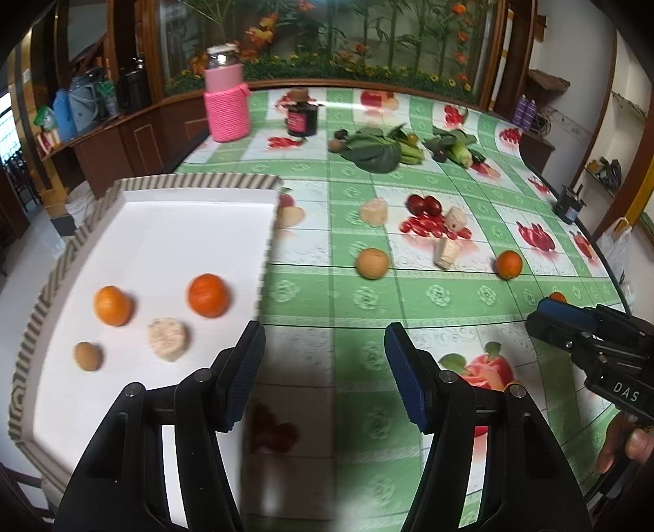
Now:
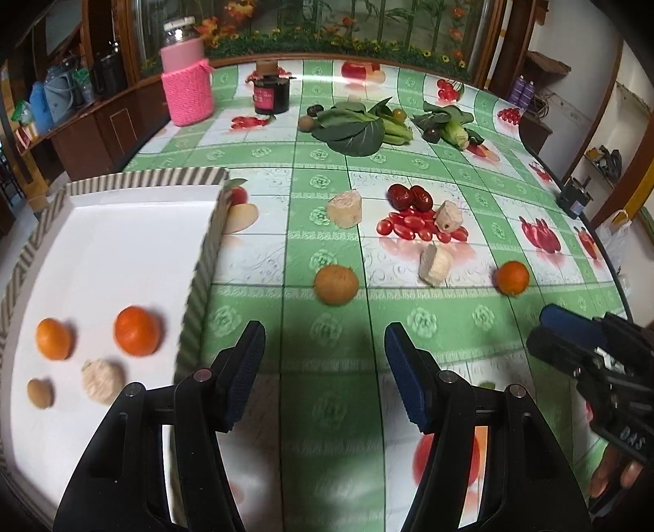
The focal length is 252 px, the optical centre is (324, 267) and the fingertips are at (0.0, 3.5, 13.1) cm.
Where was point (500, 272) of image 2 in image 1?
[499, 260]
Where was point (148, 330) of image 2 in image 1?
[220, 295]
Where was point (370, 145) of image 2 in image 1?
[389, 164]
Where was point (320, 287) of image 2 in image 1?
[361, 265]
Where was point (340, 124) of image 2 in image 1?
[364, 147]
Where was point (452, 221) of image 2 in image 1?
[458, 222]
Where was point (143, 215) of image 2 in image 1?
[202, 211]
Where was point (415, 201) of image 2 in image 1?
[428, 208]
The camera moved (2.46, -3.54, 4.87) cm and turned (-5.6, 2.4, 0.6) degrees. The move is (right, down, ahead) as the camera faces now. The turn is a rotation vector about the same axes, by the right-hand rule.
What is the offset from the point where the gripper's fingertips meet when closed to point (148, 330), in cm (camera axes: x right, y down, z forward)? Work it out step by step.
In image 1: (220, 295)
Lens distortion: too large to triangulate
Depth by eye ~ 12.0 cm
Right of the camera ~ -10.4 cm
Down from the camera ~ 3.7 cm
From the fingertips = (right, down, depth) - fingertips = (-10.4, 3.7, 12.0) - (0.0, 3.5, 13.1) = (-10.4, 0.2, -1.1) cm
Between the fingers? no
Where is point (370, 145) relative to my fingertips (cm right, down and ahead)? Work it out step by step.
In image 1: (389, 164)
Lens distortion: too large to triangulate
Depth by eye ~ 27.4 cm
Right of the camera ~ 5.5 cm
Down from the camera ~ -14.6 cm
From the fingertips = (right, down, depth) - fingertips = (5.5, -14.6, 27.4) - (0.0, 3.5, 13.1) = (5.5, -18.1, 14.3) cm
Between the fingers? no
